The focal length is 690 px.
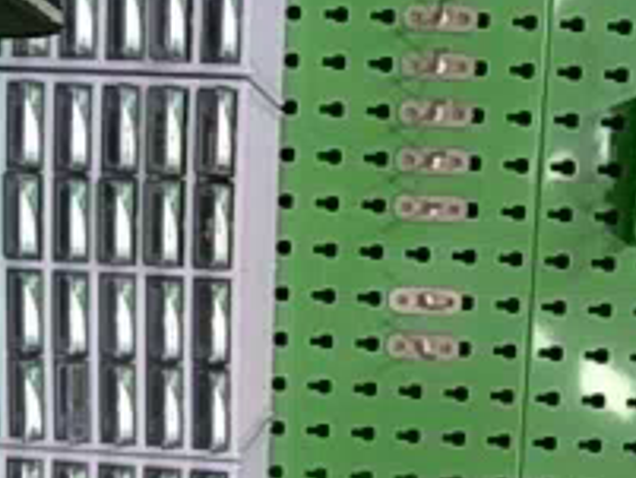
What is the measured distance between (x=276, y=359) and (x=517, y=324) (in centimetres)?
26.5

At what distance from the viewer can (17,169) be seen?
62.4 centimetres

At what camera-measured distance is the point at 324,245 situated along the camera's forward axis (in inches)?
30.10

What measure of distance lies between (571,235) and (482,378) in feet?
0.593

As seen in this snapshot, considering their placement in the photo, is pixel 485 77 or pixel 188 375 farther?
pixel 485 77

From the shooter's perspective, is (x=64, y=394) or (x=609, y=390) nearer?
(x=64, y=394)

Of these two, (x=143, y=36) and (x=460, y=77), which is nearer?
(x=143, y=36)

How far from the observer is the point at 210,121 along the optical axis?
1.967 feet

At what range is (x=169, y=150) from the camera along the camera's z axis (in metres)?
0.597

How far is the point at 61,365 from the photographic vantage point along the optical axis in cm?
62.1

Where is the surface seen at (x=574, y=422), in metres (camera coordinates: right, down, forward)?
(0.279, 0.200, 0.708)

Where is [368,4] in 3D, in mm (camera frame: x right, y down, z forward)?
(56, -247, 741)

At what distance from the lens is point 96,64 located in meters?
0.619

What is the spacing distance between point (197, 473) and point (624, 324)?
46.1 cm

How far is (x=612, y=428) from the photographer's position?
702 mm

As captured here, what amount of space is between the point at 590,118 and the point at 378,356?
1.115 ft

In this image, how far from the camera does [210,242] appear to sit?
599mm

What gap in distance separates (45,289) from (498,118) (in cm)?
47.2

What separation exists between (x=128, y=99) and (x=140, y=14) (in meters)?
0.074

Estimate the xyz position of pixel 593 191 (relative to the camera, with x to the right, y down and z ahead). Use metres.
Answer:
(0.293, -0.051, 0.706)

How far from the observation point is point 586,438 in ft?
2.312
